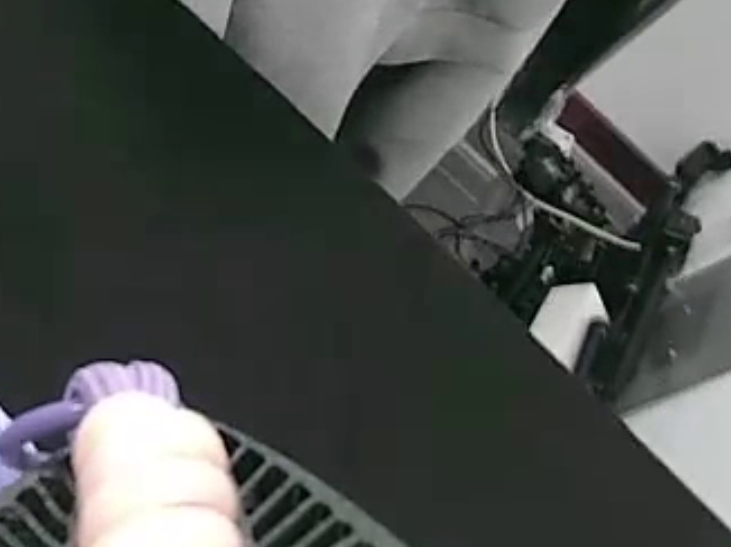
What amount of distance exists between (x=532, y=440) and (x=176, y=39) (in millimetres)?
277

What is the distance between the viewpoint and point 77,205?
17.62 inches

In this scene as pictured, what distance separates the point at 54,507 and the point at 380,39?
584 millimetres

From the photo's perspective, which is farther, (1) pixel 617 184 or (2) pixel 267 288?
(1) pixel 617 184

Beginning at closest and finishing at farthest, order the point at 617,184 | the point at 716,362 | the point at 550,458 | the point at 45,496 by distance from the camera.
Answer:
the point at 45,496 → the point at 550,458 → the point at 716,362 → the point at 617,184

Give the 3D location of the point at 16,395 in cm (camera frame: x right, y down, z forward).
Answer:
(-13.9, 4.9, 39.3)

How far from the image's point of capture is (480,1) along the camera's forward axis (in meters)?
0.768

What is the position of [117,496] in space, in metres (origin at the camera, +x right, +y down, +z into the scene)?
(-0.027, 0.025, 0.110)

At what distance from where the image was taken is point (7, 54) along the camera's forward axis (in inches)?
18.34

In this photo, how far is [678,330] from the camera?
137.5 cm

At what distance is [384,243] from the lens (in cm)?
53.6

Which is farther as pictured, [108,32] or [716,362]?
[716,362]

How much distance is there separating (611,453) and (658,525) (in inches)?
1.64

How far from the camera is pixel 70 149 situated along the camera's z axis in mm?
460

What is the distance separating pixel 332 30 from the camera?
0.590m

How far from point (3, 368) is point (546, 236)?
3.737 ft

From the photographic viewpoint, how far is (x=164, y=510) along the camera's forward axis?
0.108 m

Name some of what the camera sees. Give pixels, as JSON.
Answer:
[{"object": "pale pink braided cord", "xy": [146, 536]}]
